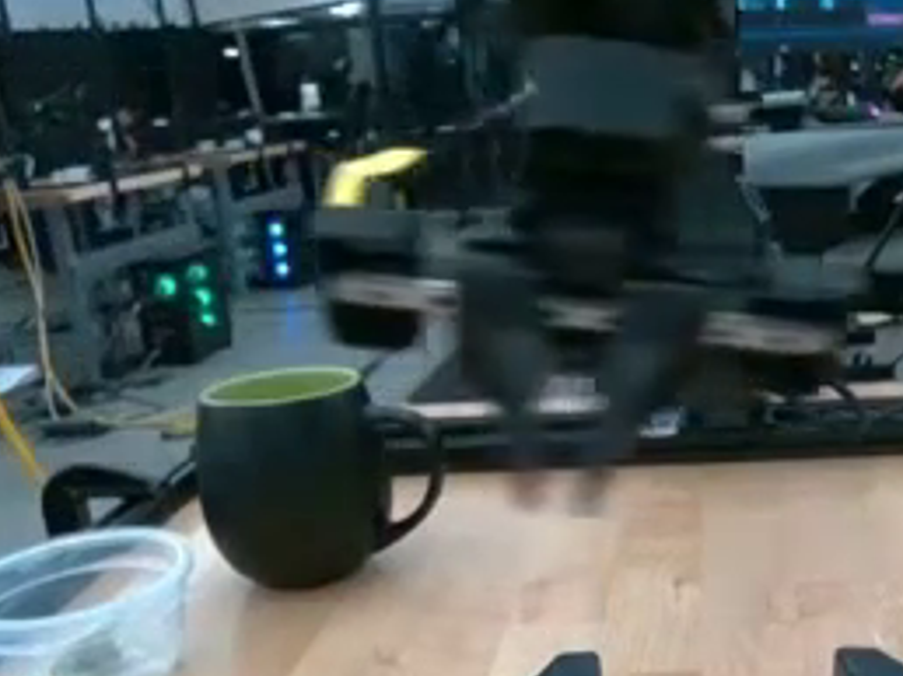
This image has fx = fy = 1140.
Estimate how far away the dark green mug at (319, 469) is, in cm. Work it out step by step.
Actual size: about 11.3 cm
Endpoints: (306, 370), (335, 578)
Size in pixels = sqrt((335 - 306)^2 + (578 - 370)^2) = 210 px
Distance = focal length * actual size / size in pixels = 1140 * 11.3 / 210 = 61.3 cm
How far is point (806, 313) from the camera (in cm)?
38.5
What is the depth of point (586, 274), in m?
0.380
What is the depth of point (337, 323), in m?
0.403
